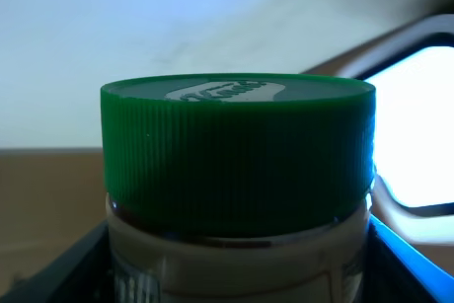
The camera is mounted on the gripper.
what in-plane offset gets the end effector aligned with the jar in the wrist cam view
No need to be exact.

0cm to the right, then 4cm up

